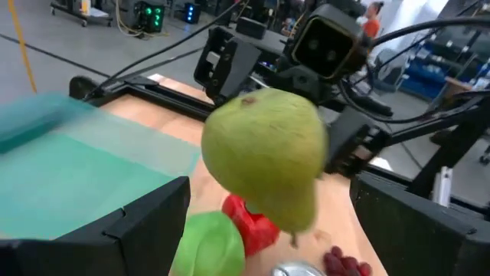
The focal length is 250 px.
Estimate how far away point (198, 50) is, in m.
4.087
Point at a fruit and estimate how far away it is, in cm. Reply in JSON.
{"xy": [266, 157], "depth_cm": 12.5}
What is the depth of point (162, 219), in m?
0.080
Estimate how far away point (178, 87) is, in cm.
69.4
